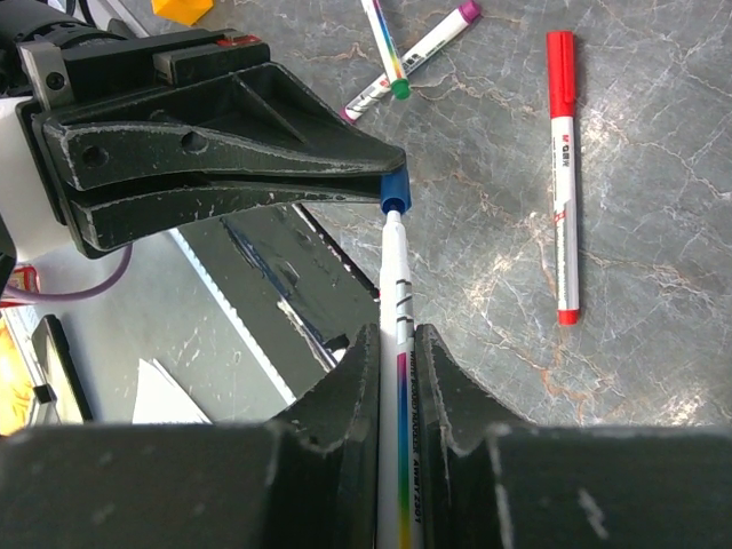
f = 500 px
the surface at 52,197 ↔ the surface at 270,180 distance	8.0 cm.
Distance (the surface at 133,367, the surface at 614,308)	50.8 cm.
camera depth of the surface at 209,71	20.7 cm.
